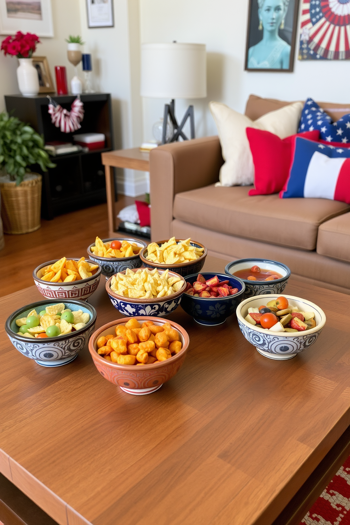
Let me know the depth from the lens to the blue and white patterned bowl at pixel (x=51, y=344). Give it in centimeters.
approx. 124 cm
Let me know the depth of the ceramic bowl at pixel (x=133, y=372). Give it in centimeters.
approx. 115 cm
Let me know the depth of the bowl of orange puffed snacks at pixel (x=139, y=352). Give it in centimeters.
approx. 119 cm
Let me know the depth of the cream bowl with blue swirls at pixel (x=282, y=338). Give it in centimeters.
approx. 126 cm
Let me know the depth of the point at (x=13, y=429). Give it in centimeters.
approx. 114 cm
